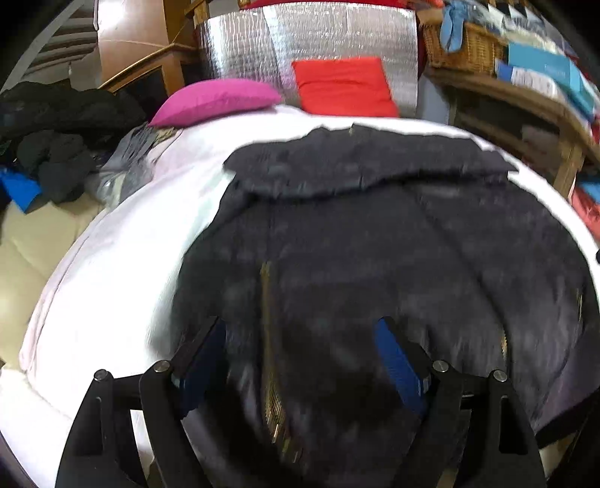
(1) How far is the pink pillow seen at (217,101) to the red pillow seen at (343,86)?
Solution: about 521 mm
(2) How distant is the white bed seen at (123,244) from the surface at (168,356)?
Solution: about 244 mm
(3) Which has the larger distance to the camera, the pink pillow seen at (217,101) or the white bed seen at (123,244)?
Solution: the pink pillow
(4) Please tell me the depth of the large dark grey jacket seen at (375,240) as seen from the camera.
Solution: about 189 mm
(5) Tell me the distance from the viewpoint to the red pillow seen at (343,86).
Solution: about 718 mm
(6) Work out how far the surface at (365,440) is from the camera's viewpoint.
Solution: about 96 mm
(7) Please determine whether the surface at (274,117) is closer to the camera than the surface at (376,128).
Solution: nope
